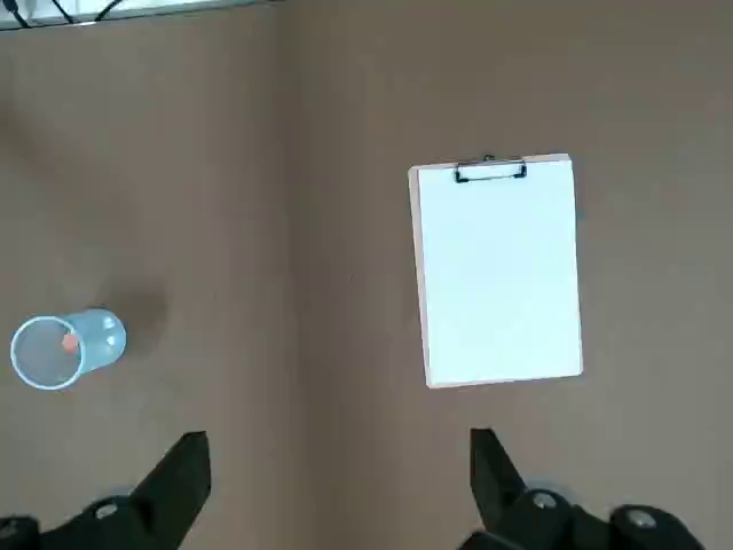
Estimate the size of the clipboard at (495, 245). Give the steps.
True size ≈ 31.7 cm
Opposite edges: (488, 155), (507, 381)
Apparent size = √((507 - 488)² + (381 - 155)²) = 227 px
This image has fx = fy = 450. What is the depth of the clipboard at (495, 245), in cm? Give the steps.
Distance = focal length × true size / apparent size = 450 × 31.7 / 227 = 62.8 cm
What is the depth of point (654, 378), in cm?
62.4
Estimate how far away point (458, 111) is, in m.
0.60
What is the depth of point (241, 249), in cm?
61.6
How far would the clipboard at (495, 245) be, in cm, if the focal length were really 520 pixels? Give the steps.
Distance = focal length × true size / apparent size = 520 × 31.7 / 227 = 72.6 cm
